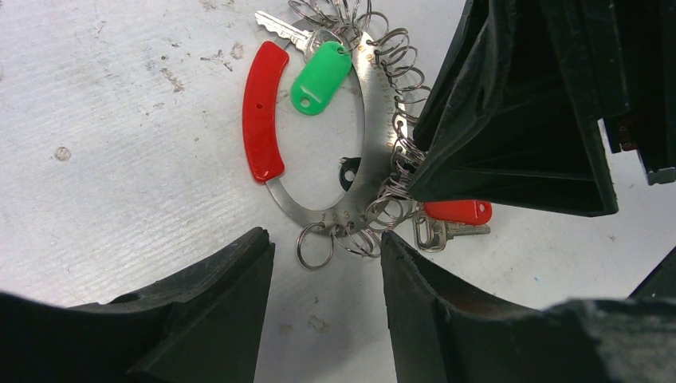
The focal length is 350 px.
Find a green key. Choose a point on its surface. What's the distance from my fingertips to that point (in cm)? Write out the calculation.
Where the fingertips would meet: at (324, 235), depth ≈ 14.9 cm
Green key: at (320, 79), depth ≈ 19.7 cm
Ahead = object depth - fingertip depth = 19.7 - 14.9 = 4.8 cm
Right of the fingertips ≈ -0.4 cm
Down from the fingertips ≈ -8.3 cm
Distance = √(ahead² + right² + down²) = √(4.8² + (-0.4)² + (-8.3)²) = 9.6 cm
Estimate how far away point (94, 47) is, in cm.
17.1
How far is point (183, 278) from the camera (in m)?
0.089
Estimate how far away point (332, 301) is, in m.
0.178
